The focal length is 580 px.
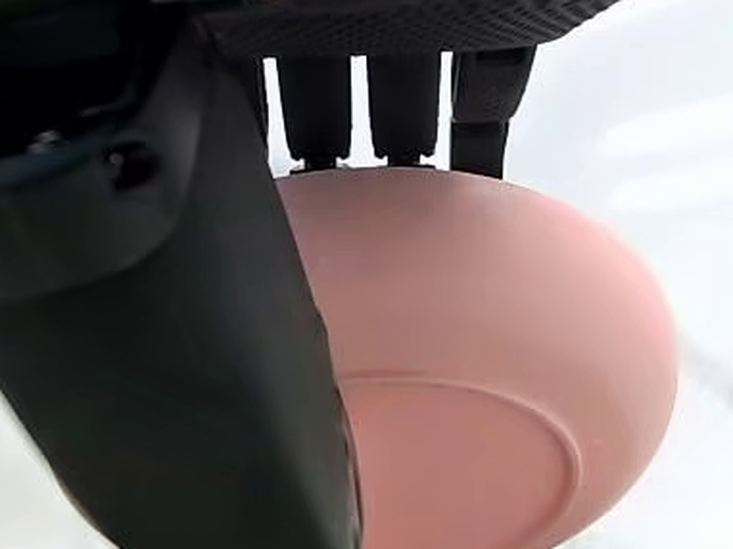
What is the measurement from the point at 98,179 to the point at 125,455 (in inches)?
1.28

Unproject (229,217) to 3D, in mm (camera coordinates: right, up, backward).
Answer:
(-14, 6, -60)

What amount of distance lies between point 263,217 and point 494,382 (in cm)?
7.3

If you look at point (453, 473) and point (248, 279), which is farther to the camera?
point (453, 473)

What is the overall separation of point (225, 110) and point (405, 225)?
6.0 centimetres

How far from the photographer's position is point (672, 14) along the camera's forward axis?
46.2 cm

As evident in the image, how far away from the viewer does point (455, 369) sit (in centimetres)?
11.8

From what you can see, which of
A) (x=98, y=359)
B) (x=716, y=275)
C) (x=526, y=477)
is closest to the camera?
(x=98, y=359)

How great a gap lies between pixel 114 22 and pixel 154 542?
2.37 inches

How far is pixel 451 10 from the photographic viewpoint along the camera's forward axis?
0.063 meters

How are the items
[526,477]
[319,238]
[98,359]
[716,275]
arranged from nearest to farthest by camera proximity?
1. [98,359]
2. [319,238]
3. [526,477]
4. [716,275]

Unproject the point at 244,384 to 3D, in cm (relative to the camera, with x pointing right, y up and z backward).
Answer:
(-1.3, -1.2, -6.4)

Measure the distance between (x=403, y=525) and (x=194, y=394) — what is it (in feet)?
0.363

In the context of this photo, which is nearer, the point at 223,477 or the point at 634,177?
the point at 223,477

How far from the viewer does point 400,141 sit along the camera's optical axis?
0.126 metres

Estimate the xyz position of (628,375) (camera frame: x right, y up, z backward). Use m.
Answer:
(0.059, -0.022, -0.133)

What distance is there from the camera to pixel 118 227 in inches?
2.04

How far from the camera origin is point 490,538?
162 mm

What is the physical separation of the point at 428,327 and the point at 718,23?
1.560ft

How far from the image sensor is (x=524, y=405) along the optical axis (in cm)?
12.7

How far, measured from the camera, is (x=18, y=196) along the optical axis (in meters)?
0.048

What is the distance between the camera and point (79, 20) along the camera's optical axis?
5.0 cm
